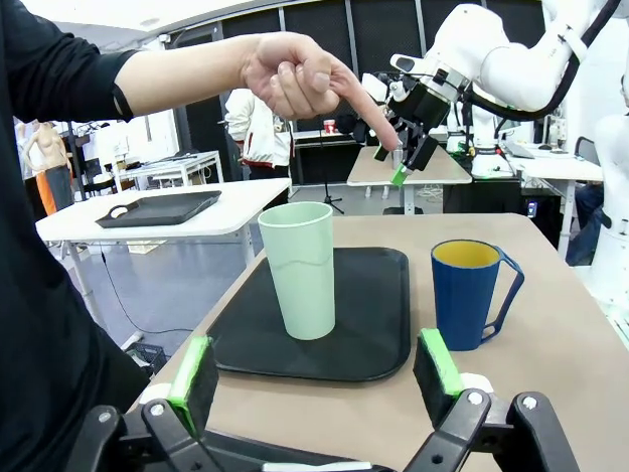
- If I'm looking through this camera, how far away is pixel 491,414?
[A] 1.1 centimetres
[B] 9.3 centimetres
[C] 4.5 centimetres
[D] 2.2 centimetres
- B
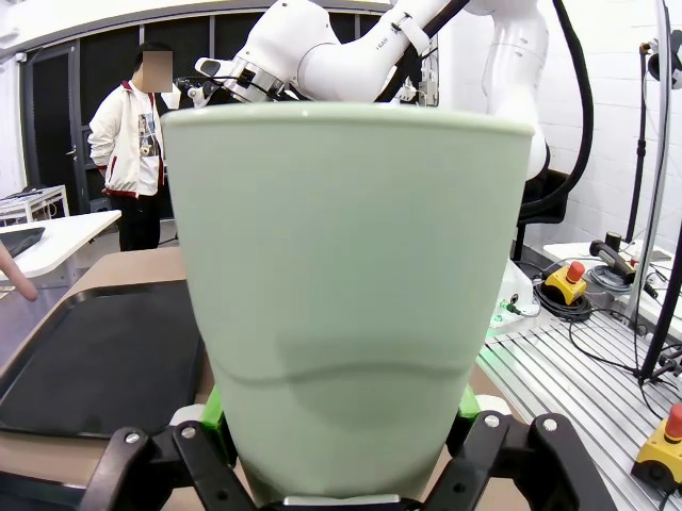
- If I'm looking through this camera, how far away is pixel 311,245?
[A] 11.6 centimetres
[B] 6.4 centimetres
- B
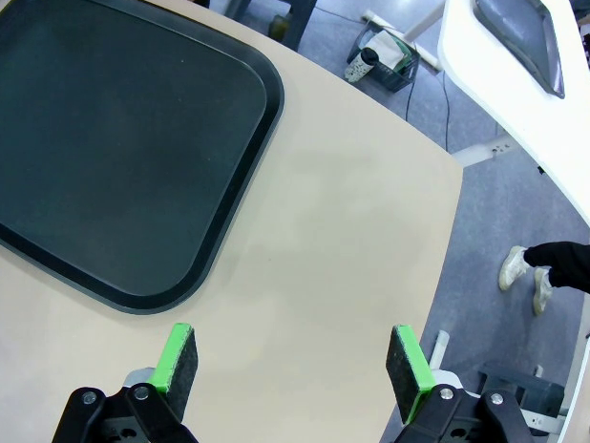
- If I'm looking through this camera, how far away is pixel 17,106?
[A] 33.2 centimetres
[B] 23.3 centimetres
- B
